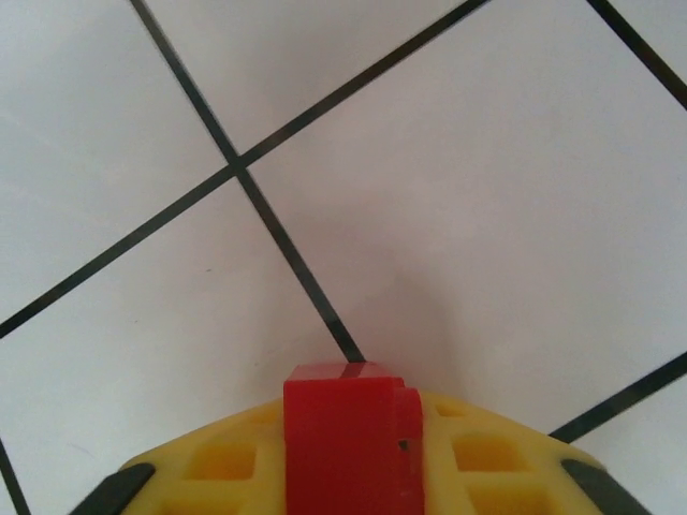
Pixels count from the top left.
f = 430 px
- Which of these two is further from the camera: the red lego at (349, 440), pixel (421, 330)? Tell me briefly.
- For the red lego at (349, 440) versus pixel (421, 330), the deeper object is pixel (421, 330).
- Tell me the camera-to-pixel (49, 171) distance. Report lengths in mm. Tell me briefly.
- The estimated depth of pixel (49, 171) from the camera is 127 millimeters.
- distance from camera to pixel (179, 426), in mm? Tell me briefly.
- Relative to the camera, pixel (179, 426) sits at a depth of 110 millimeters.
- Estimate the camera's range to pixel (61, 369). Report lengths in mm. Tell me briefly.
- Pixel (61, 369) lies at roughly 118 millimeters from the camera.
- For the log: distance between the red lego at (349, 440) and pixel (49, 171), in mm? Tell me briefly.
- The distance of the red lego at (349, 440) from pixel (49, 171) is about 120 millimeters.
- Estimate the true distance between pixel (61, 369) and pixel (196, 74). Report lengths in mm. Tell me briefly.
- The 3D distance between pixel (61, 369) and pixel (196, 74) comes to 92 millimeters.
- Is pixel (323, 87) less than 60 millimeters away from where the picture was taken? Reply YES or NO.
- NO.
